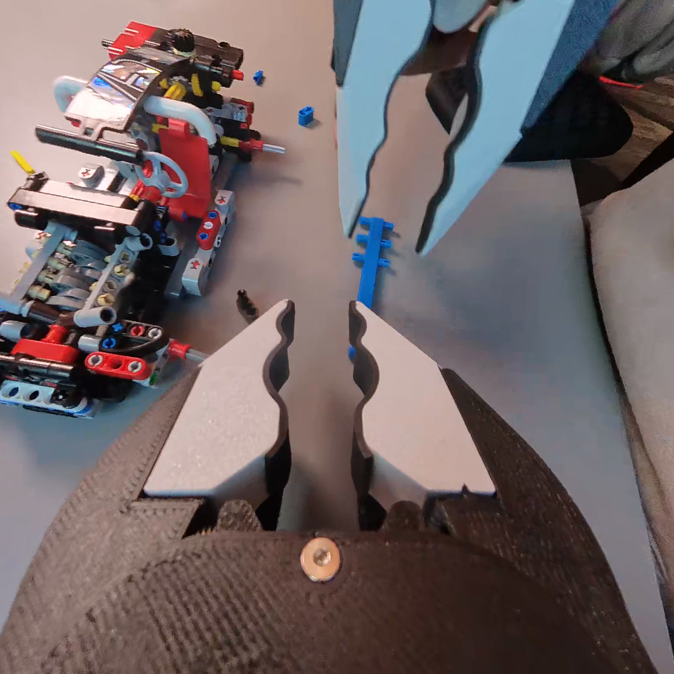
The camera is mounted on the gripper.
Depth-wise, the point at <281, 354> or the point at <185, 348>: which comes first?
Answer:
the point at <281, 354>
Find which of the point at <446, 256> and the point at <30, 335> lies farther from the camera.
Answer:
the point at <446, 256>
Of the point at <466, 111> and the point at <325, 93>, is the latter farther from the camera?
Answer:
yes
Is the point at <230, 489> less than 0.05 metres from the camera?
Answer:
no
Checking: how far is the point at <185, 348> from the point at <281, 354>? Report lengths in metres.
Answer:
roughly 0.068 metres
